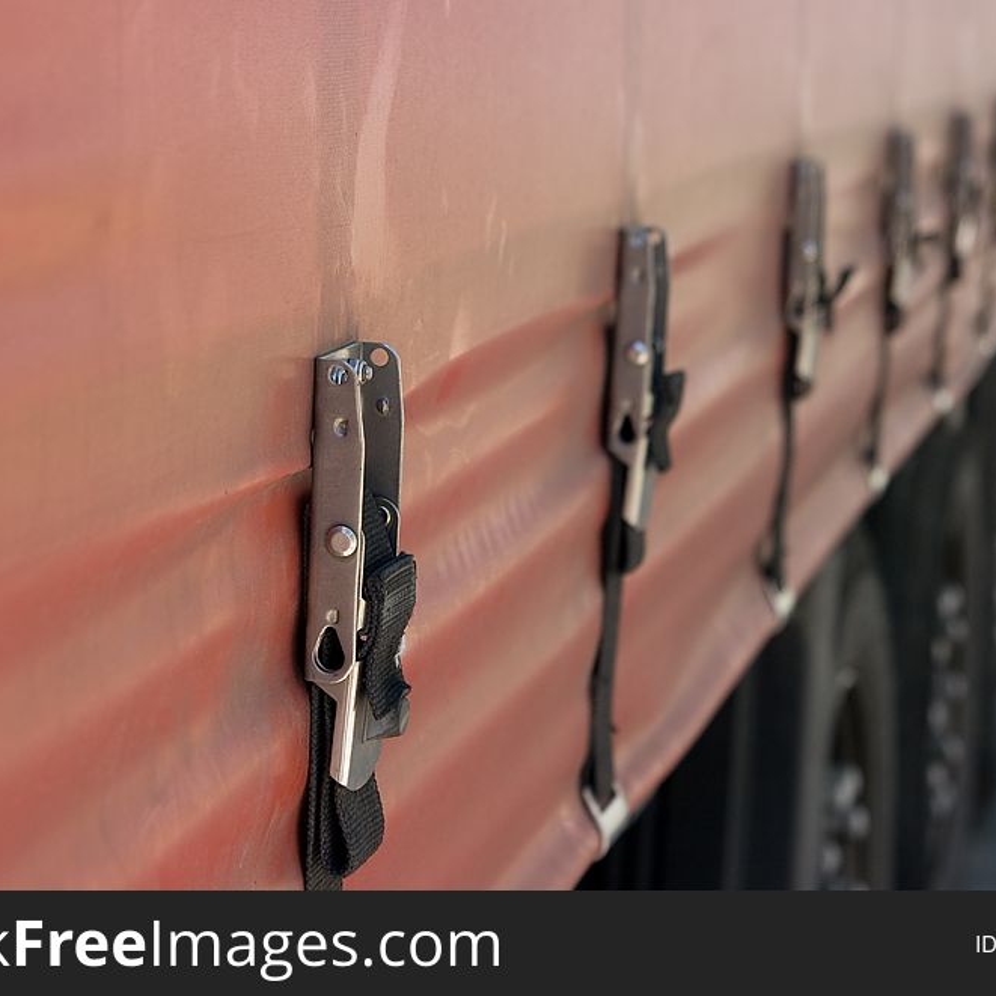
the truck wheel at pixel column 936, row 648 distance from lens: 4.54 m
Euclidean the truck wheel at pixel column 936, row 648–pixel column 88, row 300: 3.09 m
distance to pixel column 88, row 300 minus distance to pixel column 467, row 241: -0.39 m
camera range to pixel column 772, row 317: 2.80 m
